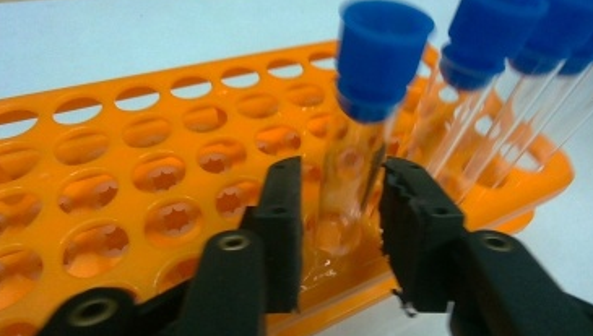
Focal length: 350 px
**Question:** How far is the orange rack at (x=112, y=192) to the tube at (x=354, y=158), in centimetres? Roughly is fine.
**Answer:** Straight line: 9 cm.

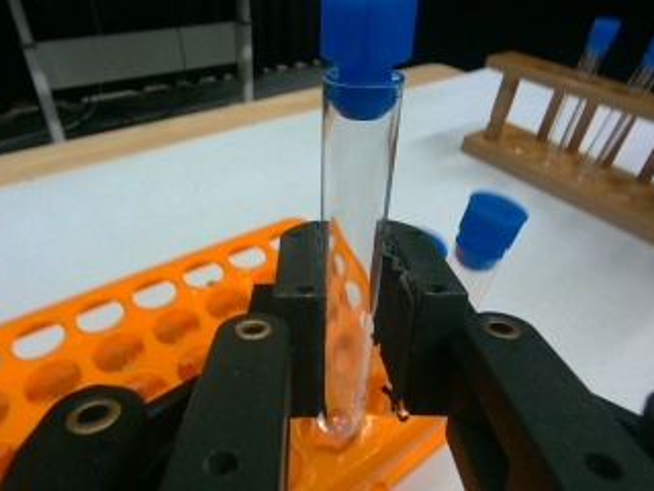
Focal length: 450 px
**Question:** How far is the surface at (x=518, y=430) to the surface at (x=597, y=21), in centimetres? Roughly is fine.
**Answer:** Straight line: 35 cm.

